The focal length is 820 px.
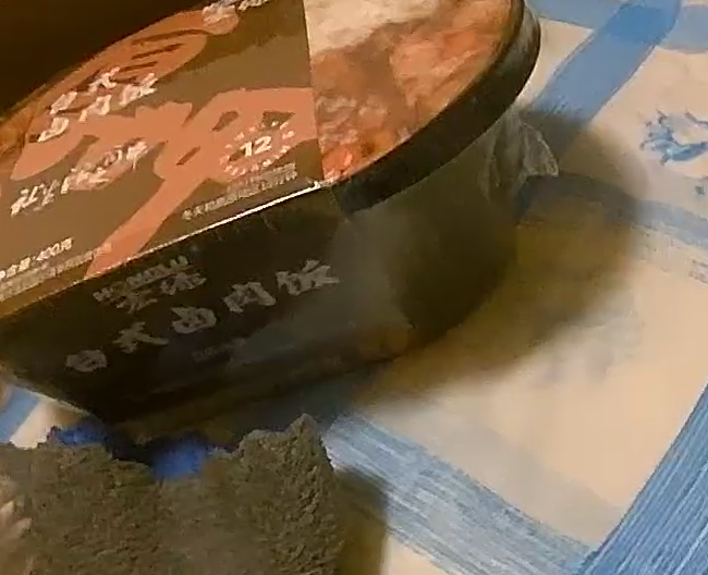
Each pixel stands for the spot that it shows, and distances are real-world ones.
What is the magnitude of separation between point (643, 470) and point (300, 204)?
0.347ft

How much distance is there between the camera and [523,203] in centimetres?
26.8

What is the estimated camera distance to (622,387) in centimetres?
20.9

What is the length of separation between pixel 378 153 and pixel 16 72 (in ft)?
0.623

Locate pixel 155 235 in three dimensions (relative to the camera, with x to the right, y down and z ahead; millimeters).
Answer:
(-45, -13, 183)

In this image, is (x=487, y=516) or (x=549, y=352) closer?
(x=487, y=516)

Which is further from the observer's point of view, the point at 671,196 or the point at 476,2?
the point at 671,196

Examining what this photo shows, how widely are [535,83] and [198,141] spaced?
158 millimetres

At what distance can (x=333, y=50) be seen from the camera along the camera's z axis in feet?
0.696

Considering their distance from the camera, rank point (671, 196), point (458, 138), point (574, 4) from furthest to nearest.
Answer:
point (574, 4), point (671, 196), point (458, 138)

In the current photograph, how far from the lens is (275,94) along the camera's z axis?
0.679ft

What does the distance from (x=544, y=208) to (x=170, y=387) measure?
0.132 metres

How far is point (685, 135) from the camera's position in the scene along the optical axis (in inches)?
10.32

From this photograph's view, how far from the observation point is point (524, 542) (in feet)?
0.624

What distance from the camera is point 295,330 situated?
8.77 inches

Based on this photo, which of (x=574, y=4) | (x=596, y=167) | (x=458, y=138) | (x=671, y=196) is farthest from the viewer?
(x=574, y=4)

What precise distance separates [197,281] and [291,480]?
55mm

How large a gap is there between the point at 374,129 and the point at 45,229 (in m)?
0.091

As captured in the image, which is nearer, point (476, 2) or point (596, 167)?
point (476, 2)

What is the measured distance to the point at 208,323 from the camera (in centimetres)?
21.5

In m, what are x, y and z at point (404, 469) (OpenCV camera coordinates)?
(0.014, 0.049, 0.217)

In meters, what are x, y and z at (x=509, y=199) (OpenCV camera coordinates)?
(0.046, -0.027, 0.238)

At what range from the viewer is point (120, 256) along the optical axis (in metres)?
0.183
